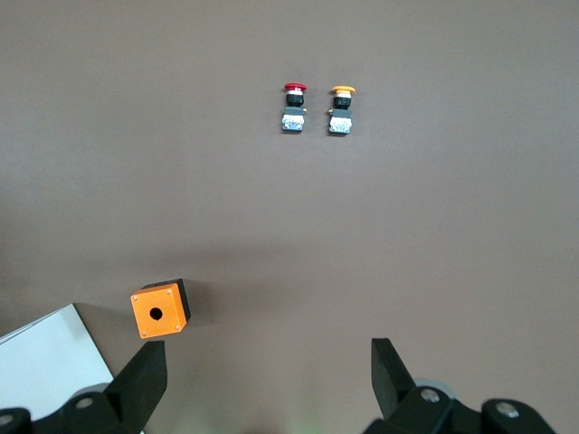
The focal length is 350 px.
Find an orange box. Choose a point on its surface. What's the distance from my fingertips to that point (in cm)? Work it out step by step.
Where the fingertips would meet: at (268, 345), depth ≈ 16.4 cm
Orange box: at (161, 311), depth ≈ 60.0 cm
Ahead = object depth − fingertip depth = 60.0 − 16.4 = 43.6 cm
Right of the fingertips ≈ -21.3 cm
Down from the fingertips ≈ 10.0 cm
Straight-line distance = √(ahead² + right² + down²) = √(43.6² + (-21.3)² + 10.0²) = 49.5 cm
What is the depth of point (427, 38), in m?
0.60
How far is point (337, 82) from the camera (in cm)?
61.0
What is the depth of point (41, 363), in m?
0.52
